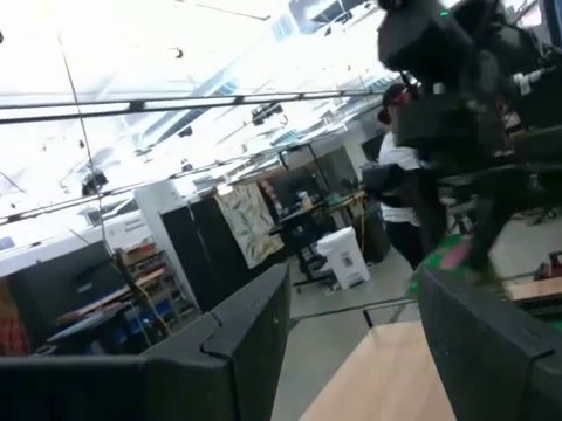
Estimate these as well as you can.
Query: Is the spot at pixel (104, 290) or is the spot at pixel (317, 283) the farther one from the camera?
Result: The spot at pixel (317, 283) is the farther one.
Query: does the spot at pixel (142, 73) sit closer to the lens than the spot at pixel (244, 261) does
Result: Yes.
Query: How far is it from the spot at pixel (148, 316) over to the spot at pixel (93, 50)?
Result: 2.35 m
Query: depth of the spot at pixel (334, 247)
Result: Roughly 4.04 m.
